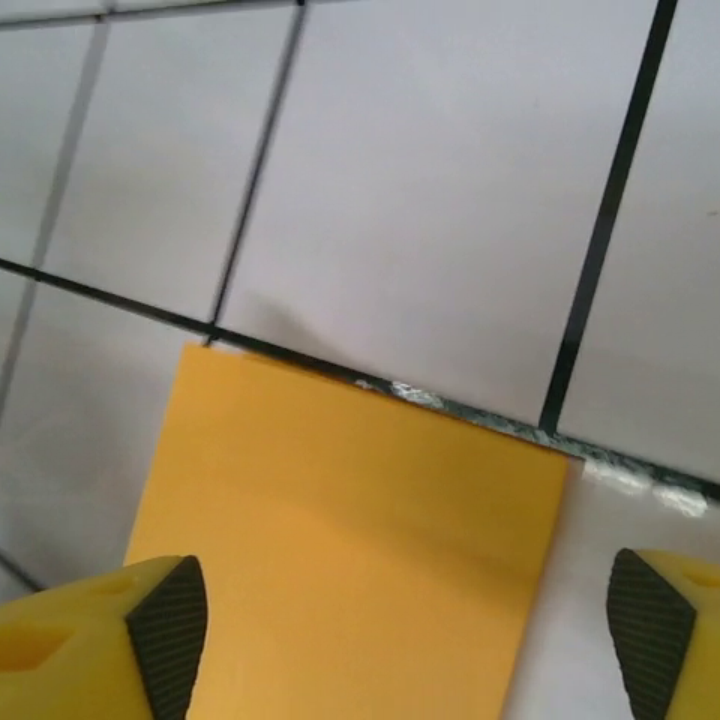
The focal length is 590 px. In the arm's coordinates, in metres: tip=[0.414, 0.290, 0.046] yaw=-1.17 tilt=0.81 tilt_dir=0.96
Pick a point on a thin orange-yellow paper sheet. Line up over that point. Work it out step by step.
Thin orange-yellow paper sheet: pixel (366, 528)
Where the gripper would land: (479, 562)
Offset right in the picture ≈ -0.024 m
Offset up in the picture ≈ 0.006 m
Picture right, in the arm's axes = (cos(yaw), sin(yaw)) = (cos(-1.17), sin(-1.17)) = (0.390, -0.921)
Picture up, in the arm's axes = (-sin(yaw), cos(yaw)) = (0.921, 0.390)
Move = offset right × picture right + offset up × picture up = -0.024 × (0.390, -0.921) + 0.006 × (0.921, 0.390) = (-0.004, 0.024) m
Target = tip + move = (0.414, 0.290) + (-0.004, 0.024) = (0.410, 0.314) m
Distance to move = √((-0.004)² + 0.024²) = 0.024 m
Lined up to begin with (within 0.02 m)? 0.024 ≥ 0.02, so no
